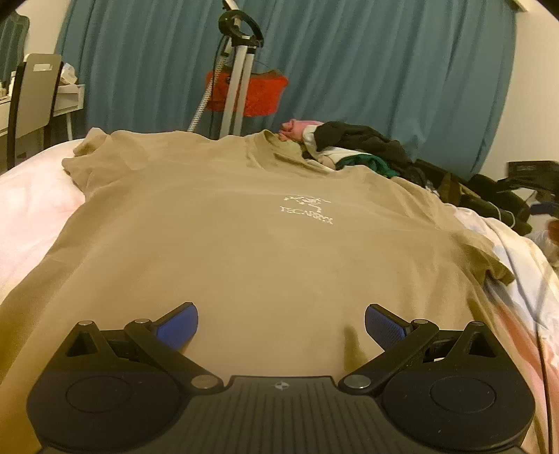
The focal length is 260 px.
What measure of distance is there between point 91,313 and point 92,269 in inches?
1.65

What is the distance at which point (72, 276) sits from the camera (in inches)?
5.69

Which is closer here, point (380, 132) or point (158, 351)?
point (158, 351)

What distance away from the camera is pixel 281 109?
1358mm

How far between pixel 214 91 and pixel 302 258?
95.5cm

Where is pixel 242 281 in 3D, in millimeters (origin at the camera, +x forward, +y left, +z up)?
(190, 30, -31)

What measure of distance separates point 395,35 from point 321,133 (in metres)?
0.919

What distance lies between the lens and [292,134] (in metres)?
1.199

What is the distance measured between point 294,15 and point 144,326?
1612mm

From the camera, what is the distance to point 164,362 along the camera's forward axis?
2.61 inches

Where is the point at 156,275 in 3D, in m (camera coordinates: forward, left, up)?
(0.172, 0.092, -0.026)

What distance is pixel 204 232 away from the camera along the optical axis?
224mm

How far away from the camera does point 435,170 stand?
146.0cm

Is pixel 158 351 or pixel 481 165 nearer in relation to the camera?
pixel 158 351

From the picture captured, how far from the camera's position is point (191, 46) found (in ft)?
3.572

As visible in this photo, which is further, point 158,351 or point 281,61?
point 281,61

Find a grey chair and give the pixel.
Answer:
[33, 94]

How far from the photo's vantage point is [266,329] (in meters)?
0.161
